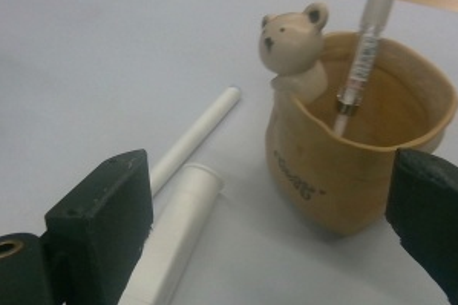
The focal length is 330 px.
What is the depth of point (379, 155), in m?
0.125
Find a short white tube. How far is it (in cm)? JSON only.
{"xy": [170, 242], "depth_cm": 16.8}
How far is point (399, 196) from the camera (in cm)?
9.1
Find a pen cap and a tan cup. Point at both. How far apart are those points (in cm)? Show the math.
Pen cap: pixel (376, 9), depth ≈ 14.5 cm
Tan cup: pixel (331, 169), depth ≈ 14.2 cm
Offset across the image ≈ 7.3 cm
Depth offset = 14.5 − 14.2 = 0.3 cm
Straight-line distance = √(offset across the image² + depth offset²) = √(7.3² + 0.3²) = 7.3 cm
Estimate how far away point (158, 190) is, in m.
0.210
